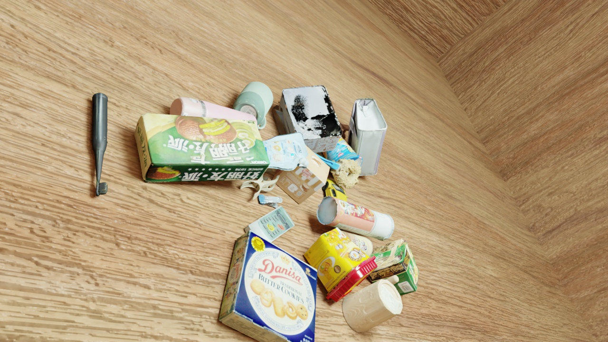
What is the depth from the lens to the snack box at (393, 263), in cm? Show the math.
Opposite edges: (400, 239), (400, 295)
Actual size parallel to the image plane ≈ 14.1 cm
Size in the image = 295 − 239 = 56 px
Focal length ≈ 440 px
Distance = focal length × actual size / size in the image = 440 × 14.1 / 56 = 110.8 cm
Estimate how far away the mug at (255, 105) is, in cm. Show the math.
Opposite edges: (235, 100), (265, 125)
Actual size parallel to the image plane ≈ 9.9 cm
Size in the image = √((265 − 235)² + (125 − 100)²) = 39 px
Distance = focal length × actual size / size in the image = 440 × 9.9 / 39 = 111.7 cm
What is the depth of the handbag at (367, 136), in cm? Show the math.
Opposite edges: (376, 103), (360, 175)
Actual size parallel to the image plane ≈ 22.2 cm
Size in the image = √((376 − 360)² + (175 − 103)²) = 74 px
Distance = focal length × actual size / size in the image = 440 × 22.2 / 74 = 132.0 cm
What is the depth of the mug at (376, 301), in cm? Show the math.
Opposite edges: (345, 319), (398, 292)
Actual size parallel to the image plane ≈ 13.2 cm
Size in the image = √((398 − 345)² + (319 − 292)²) = 59 px
Distance = focal length × actual size / size in the image = 440 × 13.2 / 59 = 98.4 cm
